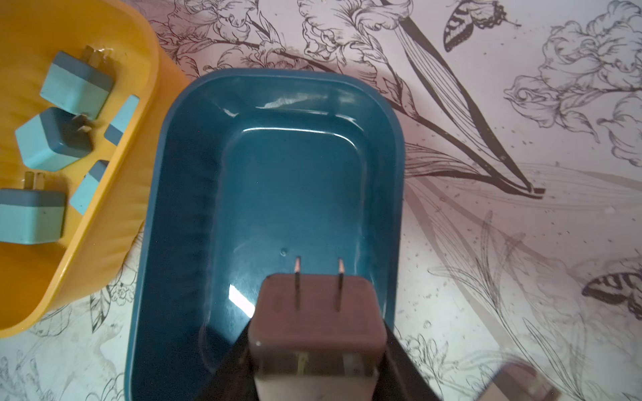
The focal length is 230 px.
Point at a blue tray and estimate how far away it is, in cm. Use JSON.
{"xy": [277, 181], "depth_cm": 21.3}
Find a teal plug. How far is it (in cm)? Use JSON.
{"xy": [52, 137], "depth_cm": 20.4}
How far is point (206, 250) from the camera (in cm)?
20.6
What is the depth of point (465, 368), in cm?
18.8
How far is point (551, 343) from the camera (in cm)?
18.4
